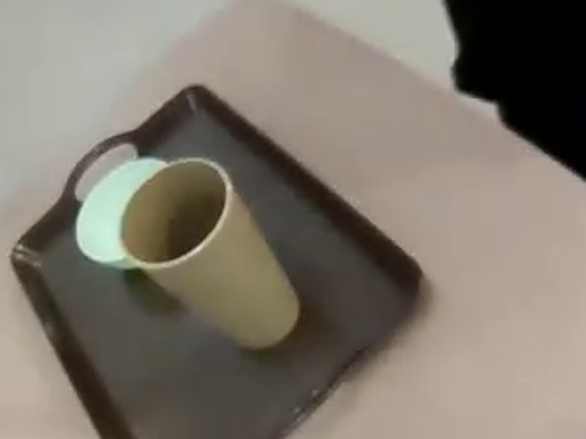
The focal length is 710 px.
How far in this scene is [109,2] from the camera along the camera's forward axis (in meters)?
2.809

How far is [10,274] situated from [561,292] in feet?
1.891

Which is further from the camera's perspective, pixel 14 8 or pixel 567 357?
pixel 14 8

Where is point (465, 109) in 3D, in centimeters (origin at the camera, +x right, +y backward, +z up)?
(15.9, -64.2, 10.2)

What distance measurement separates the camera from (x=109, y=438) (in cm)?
56.1

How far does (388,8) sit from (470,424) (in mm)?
1841

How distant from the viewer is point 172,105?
0.772 meters

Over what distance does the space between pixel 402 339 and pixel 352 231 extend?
0.107 m

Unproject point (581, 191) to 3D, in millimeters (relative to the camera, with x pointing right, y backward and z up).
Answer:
(235, -552, 25)

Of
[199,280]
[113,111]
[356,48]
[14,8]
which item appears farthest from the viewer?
[14,8]

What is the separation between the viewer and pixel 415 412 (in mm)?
505

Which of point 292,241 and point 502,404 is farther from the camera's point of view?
point 292,241

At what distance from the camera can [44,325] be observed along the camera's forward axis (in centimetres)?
65.6

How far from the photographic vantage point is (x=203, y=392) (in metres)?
0.577

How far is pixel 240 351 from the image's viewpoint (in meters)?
0.586

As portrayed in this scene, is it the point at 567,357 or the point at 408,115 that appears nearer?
the point at 567,357

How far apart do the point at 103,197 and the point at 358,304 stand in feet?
0.915

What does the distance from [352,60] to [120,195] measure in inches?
10.90

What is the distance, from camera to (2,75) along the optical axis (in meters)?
2.839

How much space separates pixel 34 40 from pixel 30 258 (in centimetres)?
244.8

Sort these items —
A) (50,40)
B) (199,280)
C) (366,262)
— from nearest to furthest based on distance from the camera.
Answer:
(199,280)
(366,262)
(50,40)

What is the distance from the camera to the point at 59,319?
67.8cm

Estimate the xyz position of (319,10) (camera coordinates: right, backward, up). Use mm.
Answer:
(95, -2250, 674)
